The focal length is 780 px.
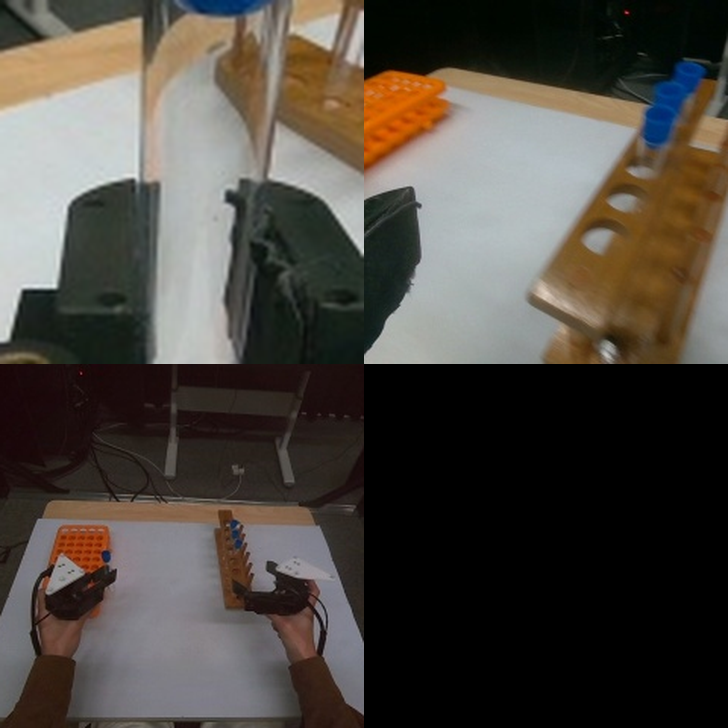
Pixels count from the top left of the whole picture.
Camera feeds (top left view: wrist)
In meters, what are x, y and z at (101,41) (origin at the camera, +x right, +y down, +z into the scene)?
(-0.056, -0.097, 0.537)

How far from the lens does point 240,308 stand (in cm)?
8.6

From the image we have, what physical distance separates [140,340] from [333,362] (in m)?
0.019

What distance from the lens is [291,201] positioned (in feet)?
0.311

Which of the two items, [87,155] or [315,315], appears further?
[87,155]

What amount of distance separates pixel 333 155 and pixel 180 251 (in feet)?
1.111

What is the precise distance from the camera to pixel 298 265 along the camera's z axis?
81mm

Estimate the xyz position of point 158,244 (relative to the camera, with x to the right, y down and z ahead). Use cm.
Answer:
(-0.2, 0.6, 7.9)

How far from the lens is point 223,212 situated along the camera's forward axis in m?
0.077

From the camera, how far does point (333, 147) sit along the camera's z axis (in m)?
0.407

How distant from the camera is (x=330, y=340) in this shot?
7.6 centimetres

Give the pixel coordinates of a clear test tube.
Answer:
(201, 62)

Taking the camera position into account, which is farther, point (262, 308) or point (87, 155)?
point (87, 155)

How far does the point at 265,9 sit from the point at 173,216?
23 mm

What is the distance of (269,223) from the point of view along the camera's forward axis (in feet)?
0.294

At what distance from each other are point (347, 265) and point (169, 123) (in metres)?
0.026

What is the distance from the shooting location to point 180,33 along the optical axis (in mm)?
66
